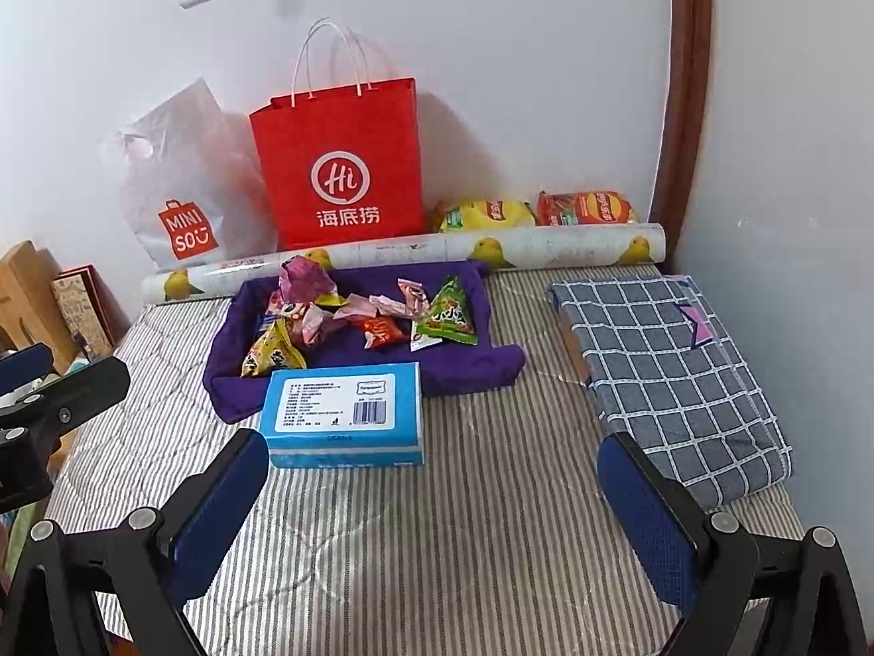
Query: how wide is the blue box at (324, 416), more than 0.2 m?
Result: No
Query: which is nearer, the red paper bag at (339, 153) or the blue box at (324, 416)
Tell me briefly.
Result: That would be the blue box.
